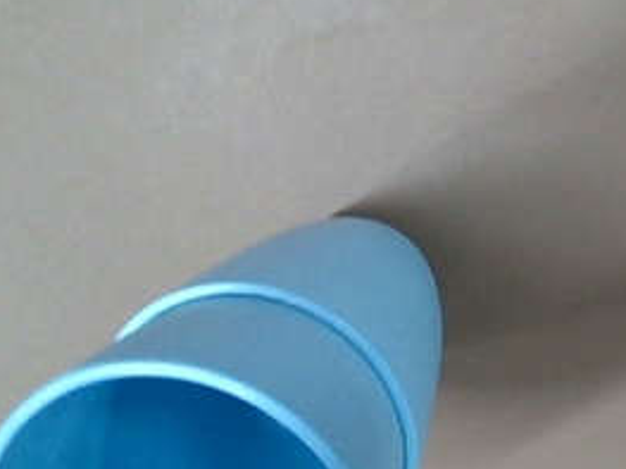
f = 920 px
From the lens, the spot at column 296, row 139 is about 12in away.
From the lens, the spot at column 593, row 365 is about 12in away.
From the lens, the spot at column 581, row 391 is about 12in away.
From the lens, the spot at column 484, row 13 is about 11in away.
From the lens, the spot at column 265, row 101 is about 12in away.
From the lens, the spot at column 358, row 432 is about 7in away.
